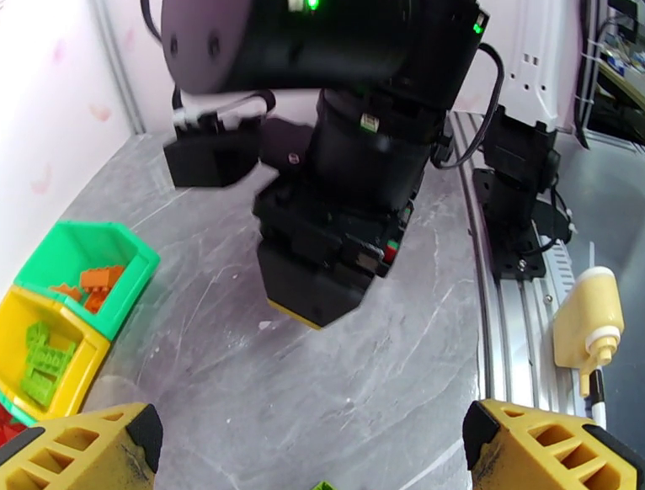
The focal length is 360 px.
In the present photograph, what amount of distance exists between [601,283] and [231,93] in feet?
1.013

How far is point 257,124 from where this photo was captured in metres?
0.174

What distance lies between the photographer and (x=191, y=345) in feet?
1.084

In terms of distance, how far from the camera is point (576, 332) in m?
0.234

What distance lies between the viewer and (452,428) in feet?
0.813

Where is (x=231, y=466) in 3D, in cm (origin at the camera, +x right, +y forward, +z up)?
(-7.6, 24.4, -18.4)

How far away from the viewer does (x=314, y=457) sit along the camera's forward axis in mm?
246

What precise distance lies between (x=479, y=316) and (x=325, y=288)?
0.221 meters

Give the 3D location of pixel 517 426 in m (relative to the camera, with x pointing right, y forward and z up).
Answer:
(0.049, 0.067, -0.044)

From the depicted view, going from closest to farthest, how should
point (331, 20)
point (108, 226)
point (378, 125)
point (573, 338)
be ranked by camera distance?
point (331, 20)
point (378, 125)
point (573, 338)
point (108, 226)

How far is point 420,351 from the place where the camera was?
11.95 inches

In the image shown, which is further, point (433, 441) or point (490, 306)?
point (490, 306)

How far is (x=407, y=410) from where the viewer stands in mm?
266

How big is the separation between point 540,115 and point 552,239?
0.150m

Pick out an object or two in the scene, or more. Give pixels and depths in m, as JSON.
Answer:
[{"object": "cream bottle", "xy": [589, 315], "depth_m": 0.219}]

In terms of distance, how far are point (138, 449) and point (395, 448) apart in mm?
231

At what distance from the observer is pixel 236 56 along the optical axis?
0.197 ft

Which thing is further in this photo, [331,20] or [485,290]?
[485,290]
